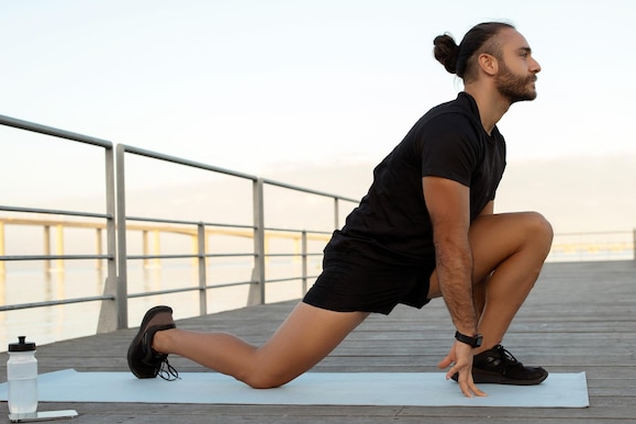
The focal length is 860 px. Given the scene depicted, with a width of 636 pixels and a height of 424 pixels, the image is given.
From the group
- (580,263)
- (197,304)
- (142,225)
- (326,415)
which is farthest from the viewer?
(580,263)

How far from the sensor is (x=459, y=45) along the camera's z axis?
212cm

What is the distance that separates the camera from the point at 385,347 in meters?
2.99

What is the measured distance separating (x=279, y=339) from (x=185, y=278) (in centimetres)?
1316

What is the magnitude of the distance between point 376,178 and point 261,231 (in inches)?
137

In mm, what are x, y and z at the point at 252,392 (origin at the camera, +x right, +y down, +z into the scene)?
(-156, 428, 2032)

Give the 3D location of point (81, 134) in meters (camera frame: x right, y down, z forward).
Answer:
(-0.99, -0.32, 3.58)

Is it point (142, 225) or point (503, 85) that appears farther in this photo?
point (142, 225)

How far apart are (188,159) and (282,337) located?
2.50 meters

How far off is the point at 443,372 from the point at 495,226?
17.8 inches

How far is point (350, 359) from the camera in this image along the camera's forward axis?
2707mm

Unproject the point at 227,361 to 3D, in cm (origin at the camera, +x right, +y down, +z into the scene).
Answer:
(-23, 38, 215)

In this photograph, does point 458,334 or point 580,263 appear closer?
point 458,334

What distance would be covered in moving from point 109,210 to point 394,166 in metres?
2.10

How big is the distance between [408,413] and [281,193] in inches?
168

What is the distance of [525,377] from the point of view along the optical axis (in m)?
2.02

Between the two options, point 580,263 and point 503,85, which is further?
point 580,263

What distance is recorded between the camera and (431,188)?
72.0 inches

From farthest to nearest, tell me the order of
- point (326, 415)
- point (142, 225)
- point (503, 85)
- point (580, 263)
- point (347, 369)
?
point (580, 263) → point (142, 225) → point (347, 369) → point (503, 85) → point (326, 415)

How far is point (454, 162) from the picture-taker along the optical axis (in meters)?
1.82

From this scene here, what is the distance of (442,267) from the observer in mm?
1830

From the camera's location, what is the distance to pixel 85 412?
1.84 metres

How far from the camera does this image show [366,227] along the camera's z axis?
204cm
